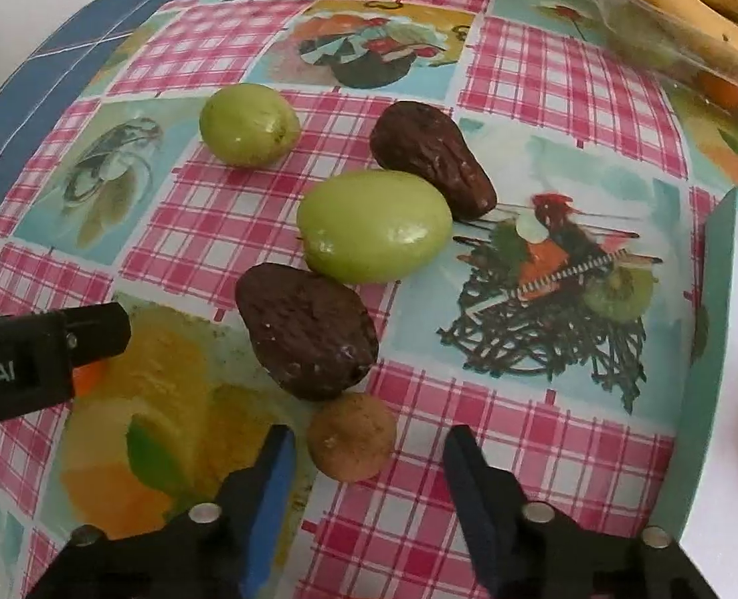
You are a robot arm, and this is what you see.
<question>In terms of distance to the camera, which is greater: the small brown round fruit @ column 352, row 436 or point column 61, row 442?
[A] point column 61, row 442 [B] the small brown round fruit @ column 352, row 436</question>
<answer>[A]</answer>
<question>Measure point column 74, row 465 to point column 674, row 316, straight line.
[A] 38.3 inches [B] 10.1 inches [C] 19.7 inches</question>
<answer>[B]</answer>
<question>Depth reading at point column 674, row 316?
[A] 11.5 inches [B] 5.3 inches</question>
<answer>[B]</answer>
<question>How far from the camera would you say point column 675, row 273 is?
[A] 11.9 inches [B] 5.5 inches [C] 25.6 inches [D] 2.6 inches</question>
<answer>[B]</answer>
